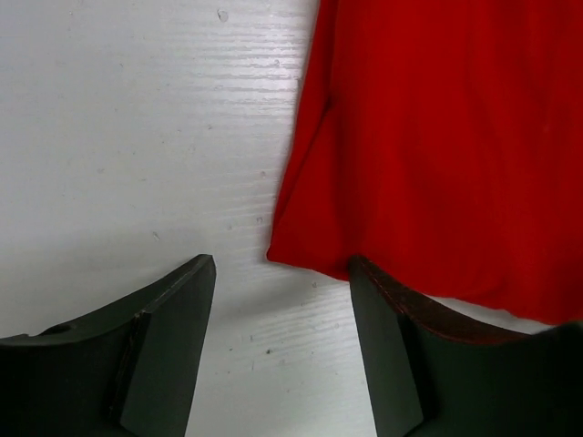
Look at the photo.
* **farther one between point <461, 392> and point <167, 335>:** point <167, 335>
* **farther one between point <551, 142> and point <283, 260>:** point <551, 142>
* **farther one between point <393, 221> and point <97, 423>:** point <393, 221>
